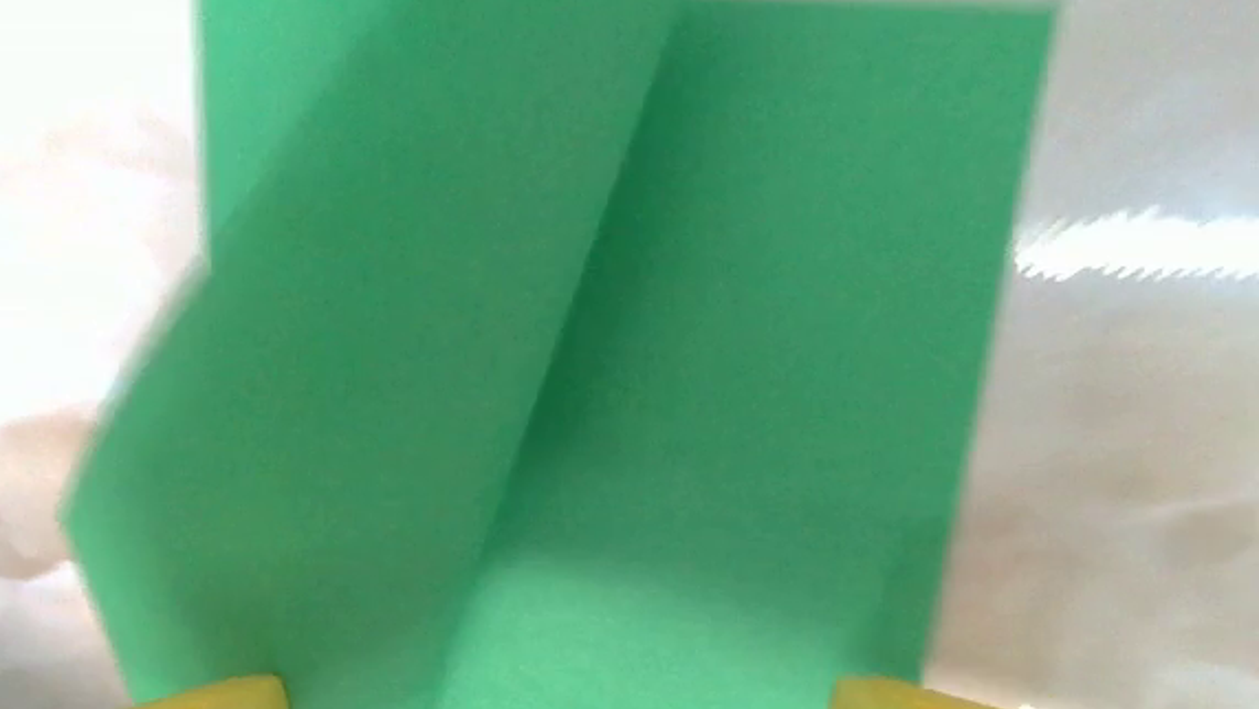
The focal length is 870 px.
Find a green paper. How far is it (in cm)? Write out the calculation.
Location: (694, 536)
Opposite edges: (173, 314), (957, 482)
Size in the image = √((957 - 173)² + (482 - 314)²) = 802 px
Actual size ≈ 9.1 cm
Distance from the camera = focal length · actual size / size in the image = 870 · 9.1 / 802 = 9.9 cm
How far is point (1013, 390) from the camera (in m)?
0.094
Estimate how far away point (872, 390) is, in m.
0.098
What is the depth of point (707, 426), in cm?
10.3
